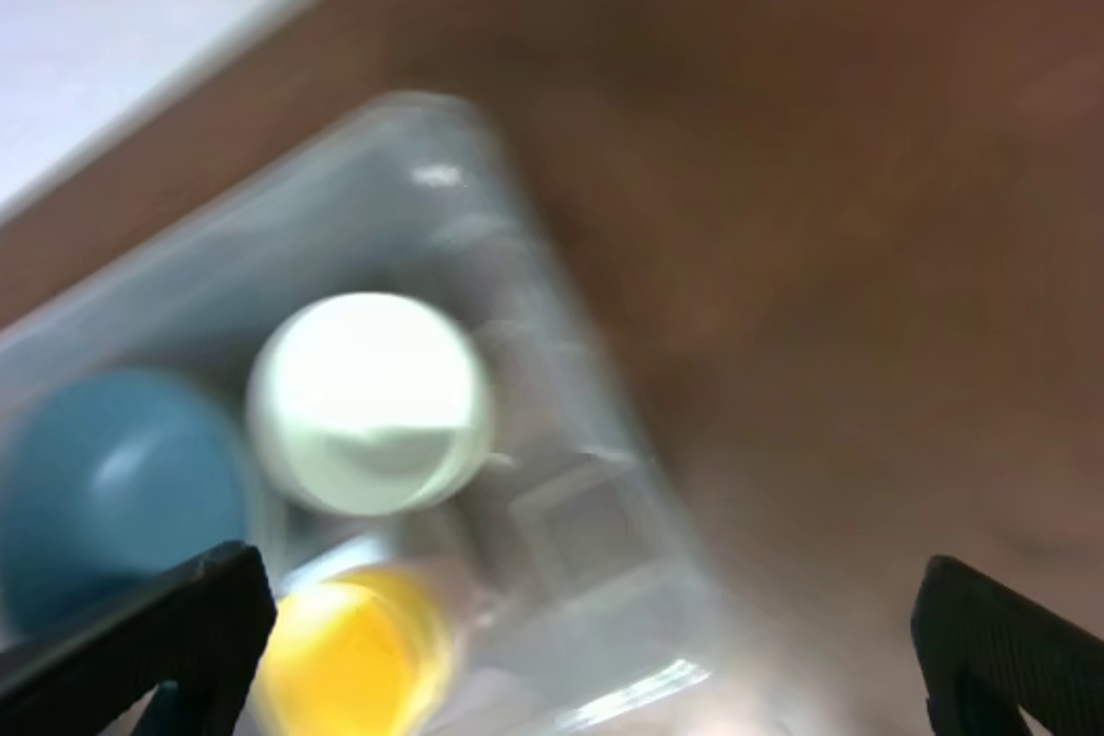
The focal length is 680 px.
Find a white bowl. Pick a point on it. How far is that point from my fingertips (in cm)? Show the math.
Where the fingertips would meet: at (580, 607), depth ≈ 9.5 cm
White bowl: at (369, 393), depth ≈ 39.1 cm
Ahead = object depth - fingertip depth = 39.1 - 9.5 = 29.6 cm
Right of the fingertips ≈ -12.3 cm
Down from the fingertips ≈ -1.5 cm
Distance = √(ahead² + right² + down²) = √(29.6² + (-12.3)² + (-1.5)²) = 32.1 cm
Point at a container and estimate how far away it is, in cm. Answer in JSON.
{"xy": [387, 213], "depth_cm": 44.3}
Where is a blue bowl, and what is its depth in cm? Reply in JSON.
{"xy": [123, 489], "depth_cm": 41.0}
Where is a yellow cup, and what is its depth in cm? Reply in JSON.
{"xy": [360, 651], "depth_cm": 29.8}
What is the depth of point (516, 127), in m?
0.434
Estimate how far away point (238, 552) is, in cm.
9.1
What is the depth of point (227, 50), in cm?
47.5
